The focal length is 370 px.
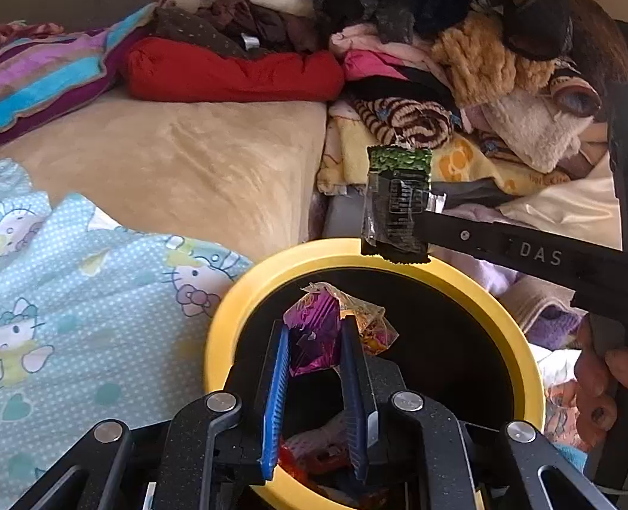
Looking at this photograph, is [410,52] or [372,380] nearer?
[372,380]

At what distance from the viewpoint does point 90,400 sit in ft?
0.702

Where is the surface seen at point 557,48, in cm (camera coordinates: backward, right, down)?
(-54.7, 50.6, -42.3)

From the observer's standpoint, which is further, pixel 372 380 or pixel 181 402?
pixel 181 402

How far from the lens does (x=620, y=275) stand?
9.9 cm

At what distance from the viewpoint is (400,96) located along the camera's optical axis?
2.480 feet

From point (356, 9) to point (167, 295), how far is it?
734 millimetres

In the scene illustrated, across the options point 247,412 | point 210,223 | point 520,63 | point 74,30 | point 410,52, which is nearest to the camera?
point 247,412

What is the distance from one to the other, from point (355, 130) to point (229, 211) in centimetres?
48.1

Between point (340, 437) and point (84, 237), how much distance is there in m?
0.373

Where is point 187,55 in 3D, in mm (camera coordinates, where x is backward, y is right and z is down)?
(-666, -269, -424)

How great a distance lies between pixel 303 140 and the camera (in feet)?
2.248

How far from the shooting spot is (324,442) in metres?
0.404

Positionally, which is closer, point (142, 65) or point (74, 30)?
point (142, 65)

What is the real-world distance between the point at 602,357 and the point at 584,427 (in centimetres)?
3.8

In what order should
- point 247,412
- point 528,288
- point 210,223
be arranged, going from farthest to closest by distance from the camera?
point 528,288, point 210,223, point 247,412

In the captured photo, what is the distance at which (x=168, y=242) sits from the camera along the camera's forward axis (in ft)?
1.111

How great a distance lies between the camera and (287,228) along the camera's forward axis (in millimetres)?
554

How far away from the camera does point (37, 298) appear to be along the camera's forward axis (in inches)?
10.45

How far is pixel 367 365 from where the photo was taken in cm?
9.5

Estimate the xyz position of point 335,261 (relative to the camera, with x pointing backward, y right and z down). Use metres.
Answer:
(-0.346, 0.020, 0.006)

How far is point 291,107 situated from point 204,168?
0.350m

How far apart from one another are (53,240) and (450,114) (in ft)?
2.646
